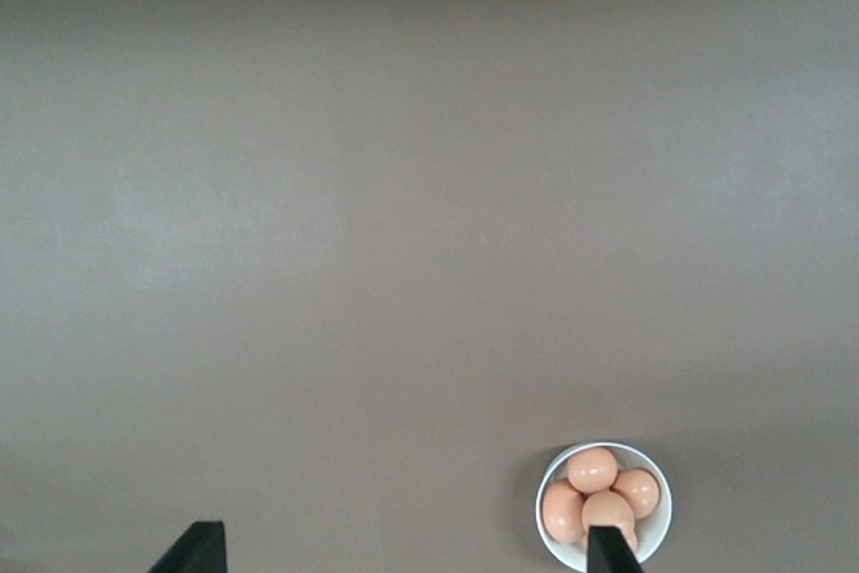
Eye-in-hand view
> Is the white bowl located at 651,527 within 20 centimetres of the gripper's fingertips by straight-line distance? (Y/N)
N
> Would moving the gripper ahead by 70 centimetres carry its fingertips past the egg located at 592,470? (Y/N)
Y
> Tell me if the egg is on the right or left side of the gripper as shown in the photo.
right
